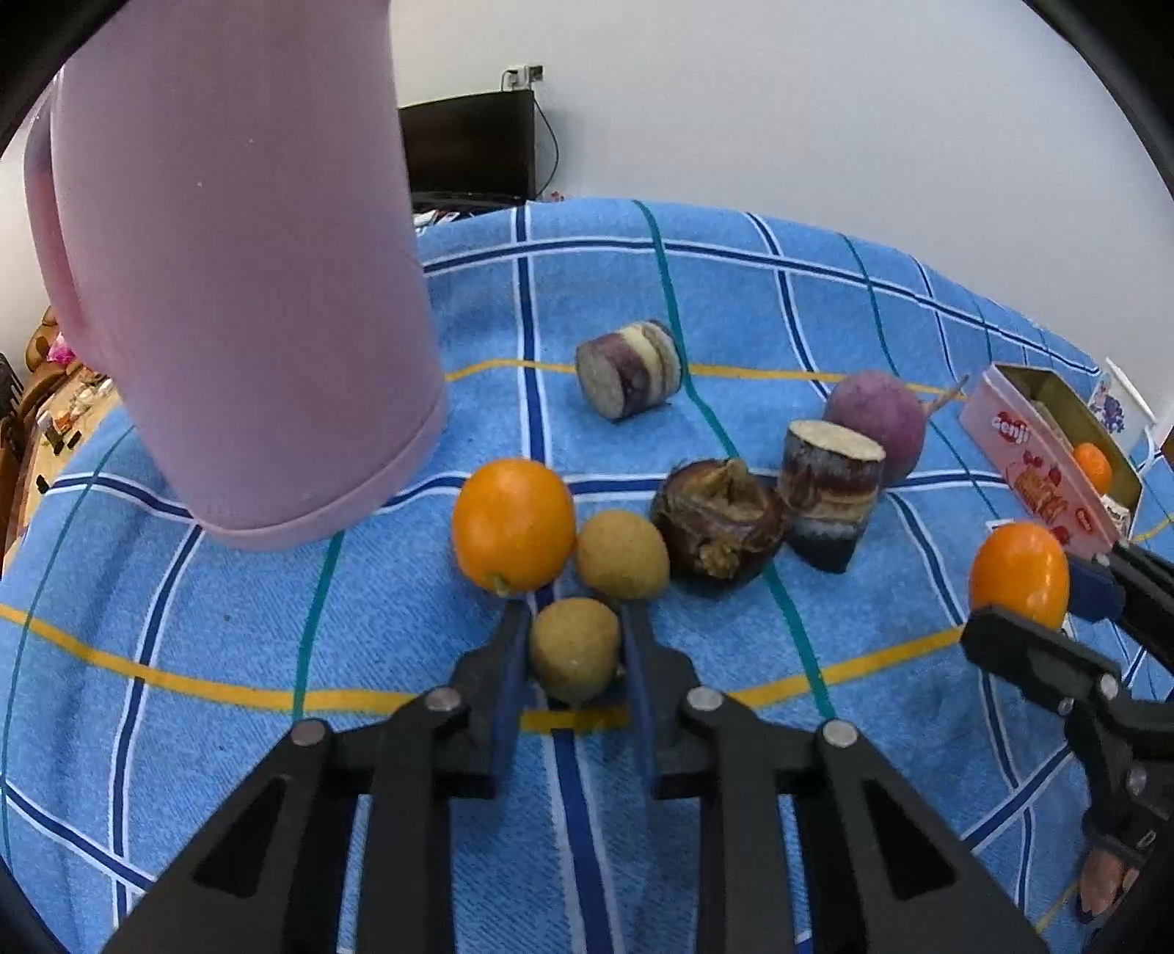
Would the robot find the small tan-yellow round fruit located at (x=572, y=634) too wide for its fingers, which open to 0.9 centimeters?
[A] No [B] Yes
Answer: B
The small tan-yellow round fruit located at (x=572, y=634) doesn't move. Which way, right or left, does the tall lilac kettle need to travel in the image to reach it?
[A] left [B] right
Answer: B
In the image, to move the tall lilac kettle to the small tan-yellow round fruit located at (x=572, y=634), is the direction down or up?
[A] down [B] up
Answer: A
